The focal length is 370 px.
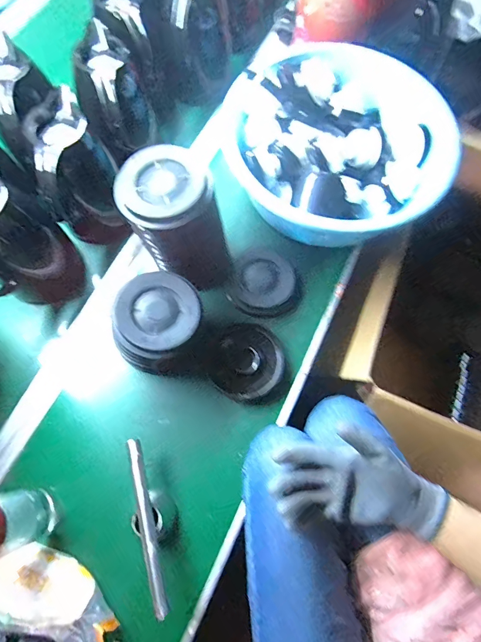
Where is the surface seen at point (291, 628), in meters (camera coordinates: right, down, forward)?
(0.057, 0.343, 0.411)

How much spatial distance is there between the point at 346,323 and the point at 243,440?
0.996ft

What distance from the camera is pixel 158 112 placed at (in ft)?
2.138

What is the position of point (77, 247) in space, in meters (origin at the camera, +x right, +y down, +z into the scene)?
(-0.277, -0.125, 0.625)

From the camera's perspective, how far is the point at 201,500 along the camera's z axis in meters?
0.535

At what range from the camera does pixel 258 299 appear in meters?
0.603

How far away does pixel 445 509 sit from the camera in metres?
0.407

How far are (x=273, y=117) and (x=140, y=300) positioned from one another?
37.7 centimetres

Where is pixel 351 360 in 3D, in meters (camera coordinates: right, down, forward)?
(0.196, 0.070, 0.651)

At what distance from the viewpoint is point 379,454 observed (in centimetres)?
38.5

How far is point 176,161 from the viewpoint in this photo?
1.538ft

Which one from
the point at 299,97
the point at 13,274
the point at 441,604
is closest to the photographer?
the point at 441,604

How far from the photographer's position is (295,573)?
16.36 inches

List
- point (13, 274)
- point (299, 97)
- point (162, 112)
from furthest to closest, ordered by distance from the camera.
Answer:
point (162, 112) > point (299, 97) > point (13, 274)

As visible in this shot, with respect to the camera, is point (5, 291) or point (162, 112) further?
point (162, 112)

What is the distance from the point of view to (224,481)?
0.547 meters

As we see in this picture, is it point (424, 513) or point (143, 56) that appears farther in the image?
point (143, 56)

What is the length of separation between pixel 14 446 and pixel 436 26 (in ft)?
3.357

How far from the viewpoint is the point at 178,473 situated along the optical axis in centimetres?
53.9

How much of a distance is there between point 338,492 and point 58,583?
361 mm

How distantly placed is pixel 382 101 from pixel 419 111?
6.3cm

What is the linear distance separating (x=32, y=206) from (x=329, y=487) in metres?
0.523
